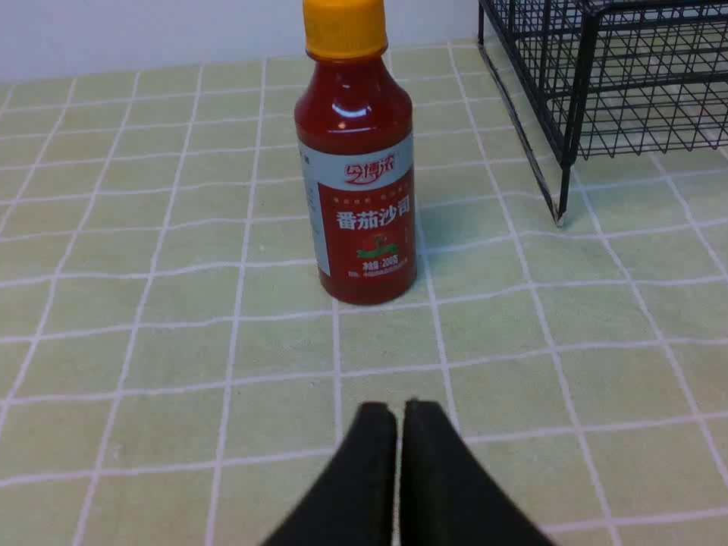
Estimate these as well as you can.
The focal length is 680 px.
> Quick check: how far is the small red-sauce seasoning bottle at x=357, y=163 from point x=290, y=503?
13.7 cm.
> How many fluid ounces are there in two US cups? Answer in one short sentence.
Two US cups hold 16 US fluid ounces.
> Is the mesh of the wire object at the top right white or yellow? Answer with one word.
Black
> What's the camera depth reading for point x=572, y=343?
31.0 cm.
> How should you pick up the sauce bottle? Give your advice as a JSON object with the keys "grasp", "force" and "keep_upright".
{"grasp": "around the sides of the body", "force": "firm but gentle", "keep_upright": true}
> How far away does point x=22, y=331 sit from the point where this was shot?
34.0 cm.
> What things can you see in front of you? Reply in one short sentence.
I can see a bottle of red sauce, a black wire mesh basket or rack, a tiled surface and my dark gripper.
> Checking: how far is the small red-sauce seasoning bottle at x=357, y=163 from my camera right now?
28.1 cm.
